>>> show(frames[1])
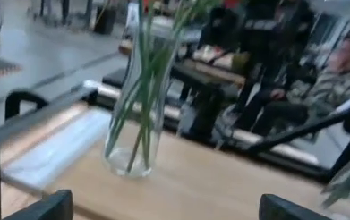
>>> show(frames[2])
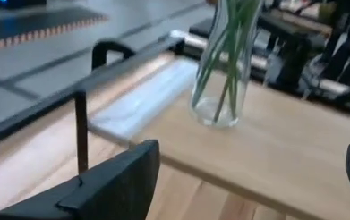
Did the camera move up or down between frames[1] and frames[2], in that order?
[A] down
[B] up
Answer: A
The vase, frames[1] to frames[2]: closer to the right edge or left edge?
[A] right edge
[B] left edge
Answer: A
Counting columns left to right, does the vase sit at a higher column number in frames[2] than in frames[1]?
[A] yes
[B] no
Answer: A
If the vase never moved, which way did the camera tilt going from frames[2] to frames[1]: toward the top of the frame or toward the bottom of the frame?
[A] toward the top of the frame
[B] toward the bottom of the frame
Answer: A
